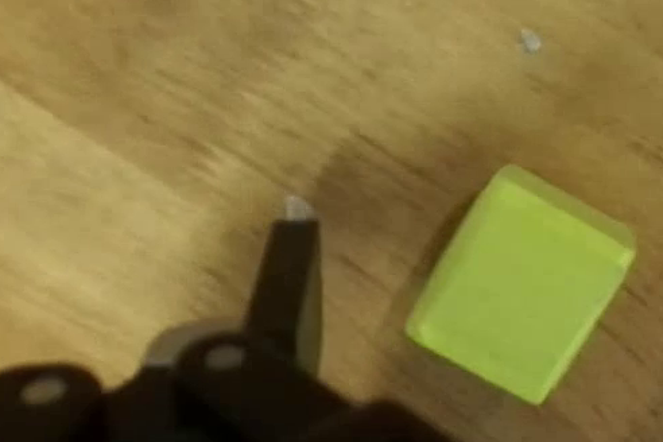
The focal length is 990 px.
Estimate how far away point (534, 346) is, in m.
0.18
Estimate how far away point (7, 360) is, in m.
0.21
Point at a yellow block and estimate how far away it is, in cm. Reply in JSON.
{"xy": [523, 287], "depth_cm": 17.9}
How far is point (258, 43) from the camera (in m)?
0.19
